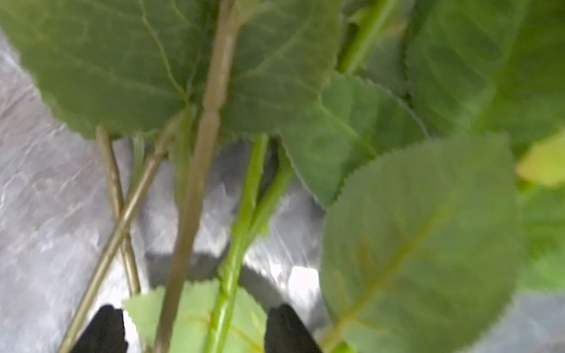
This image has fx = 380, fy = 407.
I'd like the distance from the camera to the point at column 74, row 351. 7.5 cm
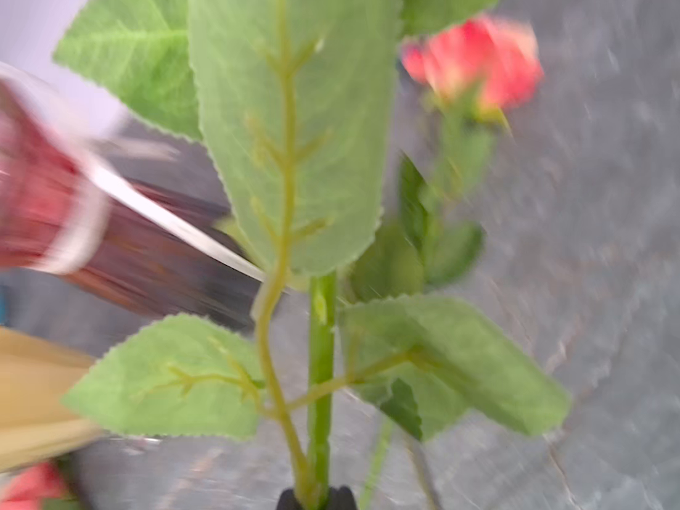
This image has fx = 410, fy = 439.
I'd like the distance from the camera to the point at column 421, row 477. 26.5 cm
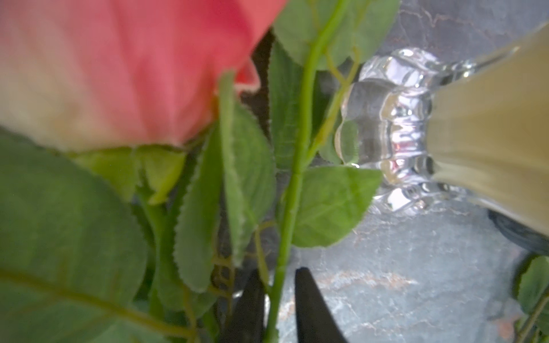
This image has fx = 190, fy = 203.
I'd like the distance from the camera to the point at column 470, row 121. 6.3 cm
